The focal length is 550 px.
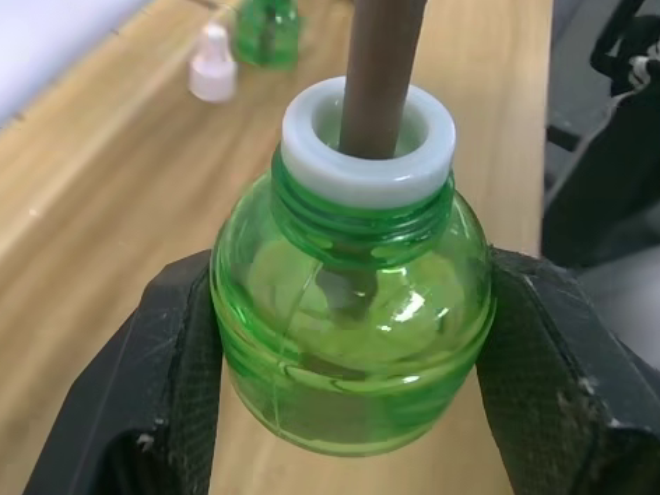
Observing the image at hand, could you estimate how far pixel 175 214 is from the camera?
0.269 m

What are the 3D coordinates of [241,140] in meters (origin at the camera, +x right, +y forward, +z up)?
(-0.051, 0.307, 0.061)

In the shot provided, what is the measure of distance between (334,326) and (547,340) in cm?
2.7

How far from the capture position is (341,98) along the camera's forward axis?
0.071 metres

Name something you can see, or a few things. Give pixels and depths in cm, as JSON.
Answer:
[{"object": "brown wick", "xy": [390, 24], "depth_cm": 5.9}, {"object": "small white cap", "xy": [213, 72], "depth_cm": 30.9}, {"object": "green liquid bottle", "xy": [351, 316], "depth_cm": 7.3}]

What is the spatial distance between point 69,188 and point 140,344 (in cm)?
22.9

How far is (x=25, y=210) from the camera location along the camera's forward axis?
0.254 m

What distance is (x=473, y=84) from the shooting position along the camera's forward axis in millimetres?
389

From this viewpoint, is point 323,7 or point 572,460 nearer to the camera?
point 572,460

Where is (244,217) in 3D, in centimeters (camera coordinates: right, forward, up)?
(-1.2, 7.9, 0.4)

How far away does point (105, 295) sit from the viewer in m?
0.237

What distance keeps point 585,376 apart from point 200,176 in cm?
24.8

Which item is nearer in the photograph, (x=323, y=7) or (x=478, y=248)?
(x=478, y=248)

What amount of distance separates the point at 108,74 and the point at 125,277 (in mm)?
144

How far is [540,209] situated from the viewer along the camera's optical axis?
32.3 centimetres

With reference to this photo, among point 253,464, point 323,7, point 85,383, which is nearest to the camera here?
point 85,383

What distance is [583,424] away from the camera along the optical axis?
0.063 metres

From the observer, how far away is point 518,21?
17.85 inches
